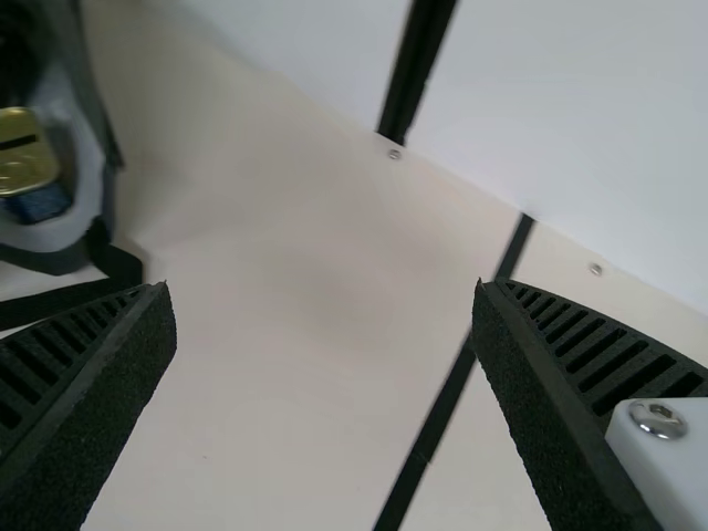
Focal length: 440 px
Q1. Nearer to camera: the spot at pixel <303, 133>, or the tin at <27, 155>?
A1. The tin at <27, 155>.

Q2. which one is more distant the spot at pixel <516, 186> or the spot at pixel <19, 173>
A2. The spot at pixel <516, 186> is deeper.

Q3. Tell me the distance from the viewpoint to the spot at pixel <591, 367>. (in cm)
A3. About 7.7 cm from the camera.

